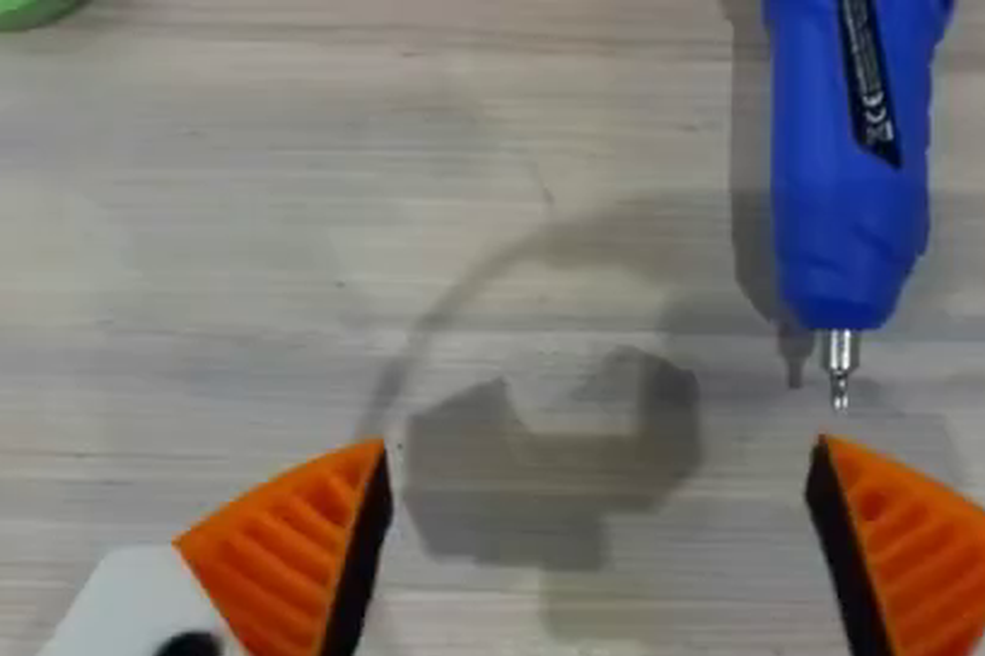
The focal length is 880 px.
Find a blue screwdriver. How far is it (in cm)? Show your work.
Location: (853, 47)
Edge pixels: (773, 205), (928, 205)
Size in the image = 928 - 773 = 155 px
Actual size ~ 4.4 cm
Distance from the camera = focal length * actual size / size in the image = 880 * 4.4 / 155 = 25.0 cm
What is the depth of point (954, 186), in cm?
29.2
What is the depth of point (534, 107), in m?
0.286
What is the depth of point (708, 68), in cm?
28.5
